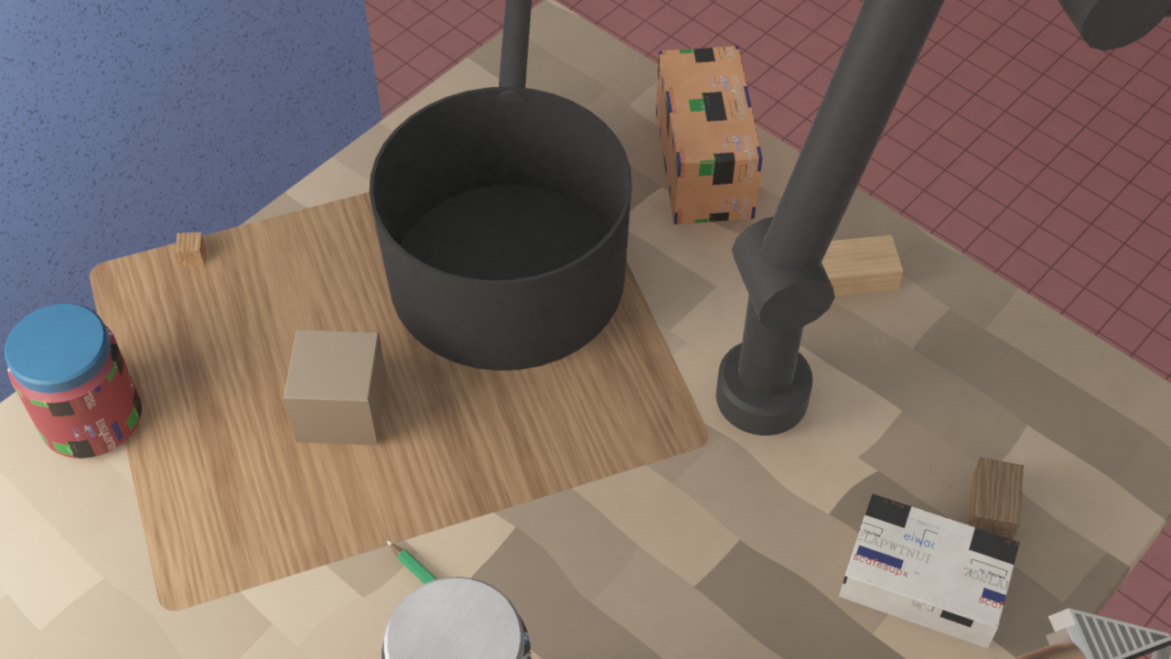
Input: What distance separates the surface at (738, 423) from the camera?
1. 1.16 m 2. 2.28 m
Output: 1
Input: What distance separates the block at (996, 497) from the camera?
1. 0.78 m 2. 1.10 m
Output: 2
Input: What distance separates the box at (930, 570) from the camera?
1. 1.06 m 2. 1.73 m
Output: 1
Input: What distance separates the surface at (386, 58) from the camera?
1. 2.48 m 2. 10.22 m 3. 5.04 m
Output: 1
